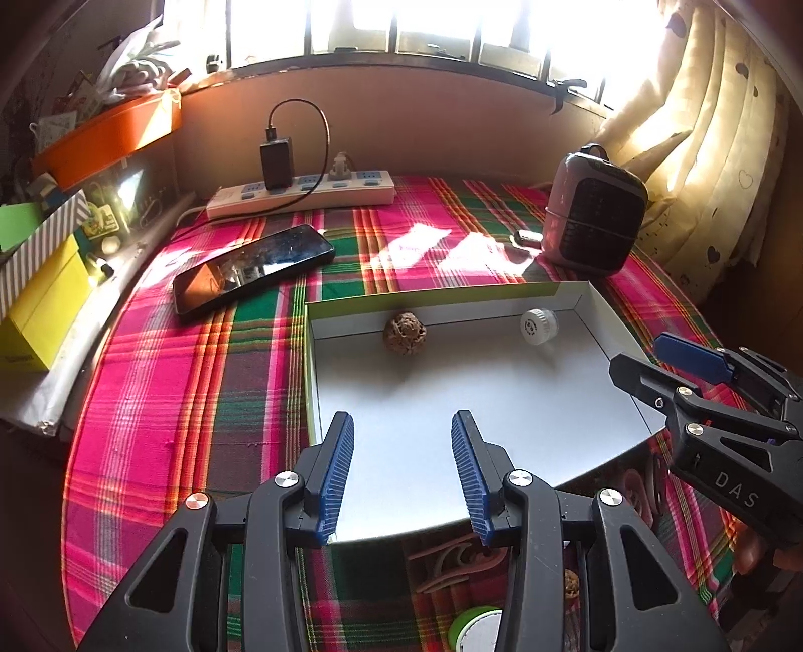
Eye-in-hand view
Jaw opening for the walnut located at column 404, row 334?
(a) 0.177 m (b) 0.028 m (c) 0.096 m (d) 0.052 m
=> b
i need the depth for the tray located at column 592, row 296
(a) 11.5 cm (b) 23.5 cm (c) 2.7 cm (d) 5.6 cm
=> b
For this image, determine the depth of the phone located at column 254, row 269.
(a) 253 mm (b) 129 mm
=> a
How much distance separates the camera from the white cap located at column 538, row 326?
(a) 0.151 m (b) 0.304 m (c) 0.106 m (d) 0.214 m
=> d
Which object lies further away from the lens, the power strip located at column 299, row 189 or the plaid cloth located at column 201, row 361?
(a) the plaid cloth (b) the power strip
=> b
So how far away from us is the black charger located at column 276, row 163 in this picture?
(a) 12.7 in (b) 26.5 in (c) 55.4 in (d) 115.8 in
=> a
